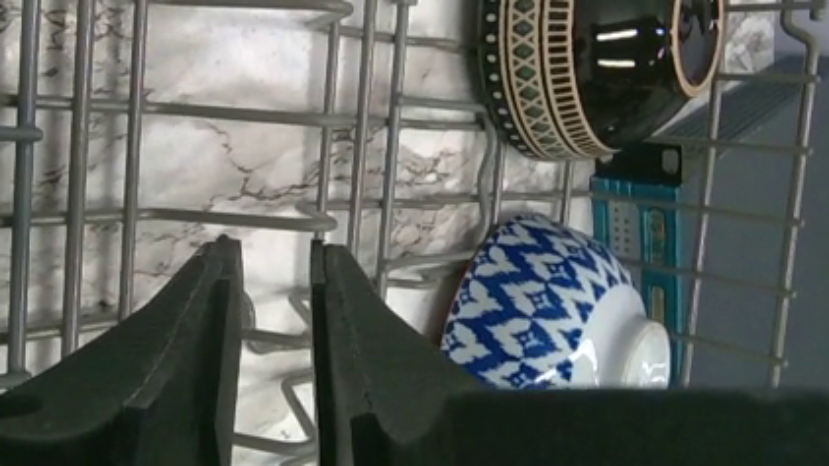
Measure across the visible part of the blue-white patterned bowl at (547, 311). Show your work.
Actual size ≈ 7.6 cm
Opposite edges: (454, 302), (640, 300)
Size in the image = √((640 - 454)² + (302 - 300)²) = 186 px
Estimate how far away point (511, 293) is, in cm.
29.0
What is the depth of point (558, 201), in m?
0.355
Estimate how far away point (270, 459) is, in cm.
25.7
